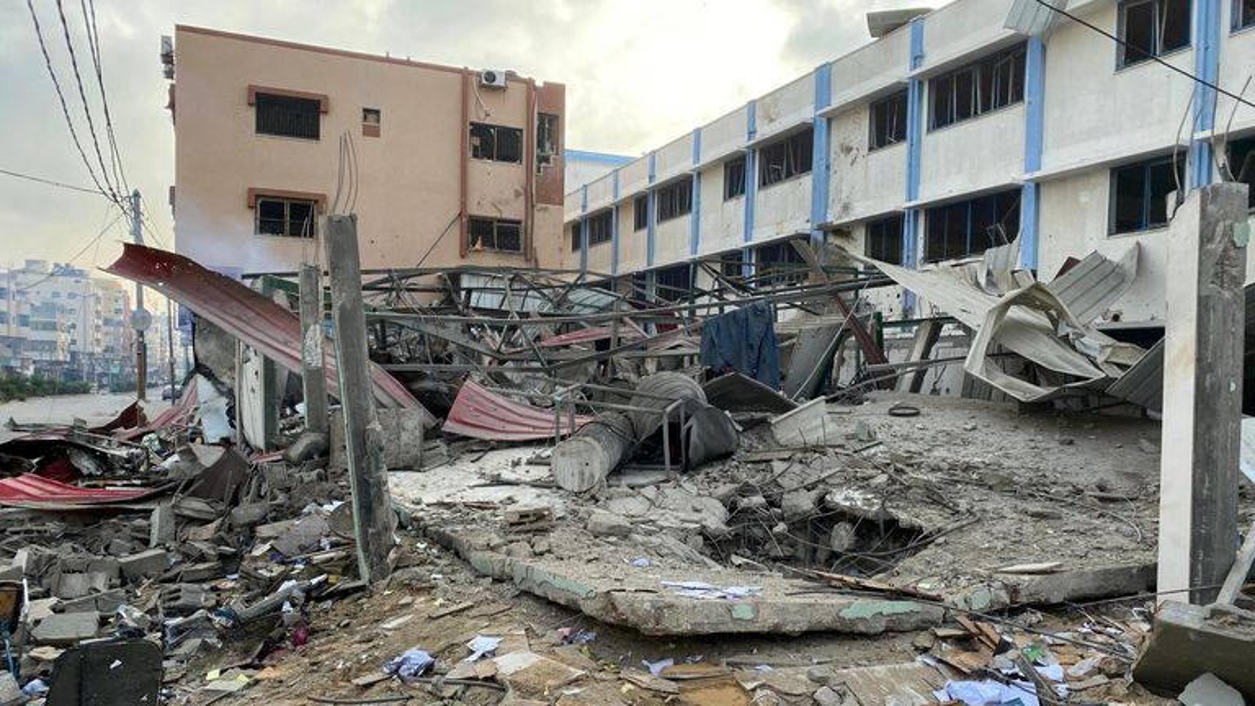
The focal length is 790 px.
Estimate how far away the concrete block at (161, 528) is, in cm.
621.5
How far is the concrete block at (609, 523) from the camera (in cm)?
547.7
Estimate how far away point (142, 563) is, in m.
5.57
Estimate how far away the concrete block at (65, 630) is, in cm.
451.2
